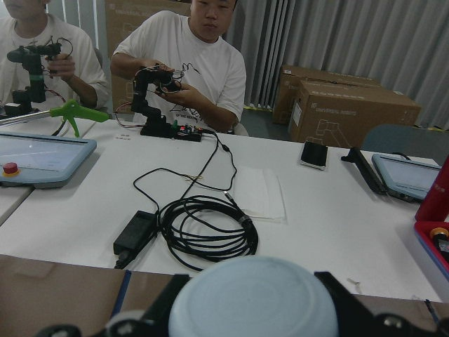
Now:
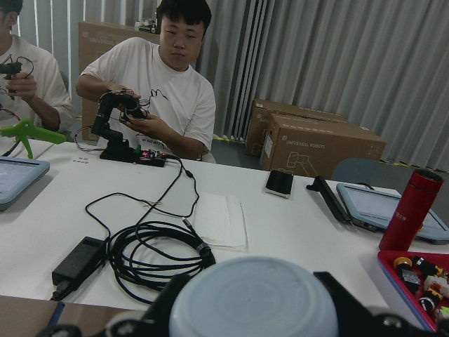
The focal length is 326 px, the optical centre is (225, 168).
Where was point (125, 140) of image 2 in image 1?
[162, 116]
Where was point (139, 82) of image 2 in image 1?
[170, 57]
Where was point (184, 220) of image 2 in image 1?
[226, 193]
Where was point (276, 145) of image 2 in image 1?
[305, 113]
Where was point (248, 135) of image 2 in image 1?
[276, 103]
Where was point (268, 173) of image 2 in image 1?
[302, 145]
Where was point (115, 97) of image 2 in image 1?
[149, 74]
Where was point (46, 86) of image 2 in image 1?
[82, 63]
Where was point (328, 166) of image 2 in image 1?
[359, 133]
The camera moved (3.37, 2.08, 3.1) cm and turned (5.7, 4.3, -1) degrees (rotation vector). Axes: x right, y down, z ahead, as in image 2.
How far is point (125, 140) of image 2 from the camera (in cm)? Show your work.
In image 1: (162, 116)
Lens distortion: small
Corrected for the turn = (162, 116) rotated by (-5.7, -4.3, 1) degrees = (138, 147)
Shift in x = 138 - 125 = 13 px
Pixels from centre = 138 - 225 = -87 px
Depth = (focal length · move right - pixels from centre · move ahead) / shift = (326 · 3.37 - (-87) · 3.1) / 13 = (1098.62 - (-269.7)) / 13 = 1368.32 / 13 = 105.3 cm
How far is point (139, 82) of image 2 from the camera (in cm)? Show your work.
In image 1: (170, 57)
Lens distortion: small
Corrected for the turn = (170, 57) rotated by (-5.7, -4.3, 1) degrees = (148, 90)
Shift in x = 148 - 139 = 9 px, too small to triangulate
Estimated depth ≈ 134.8 cm
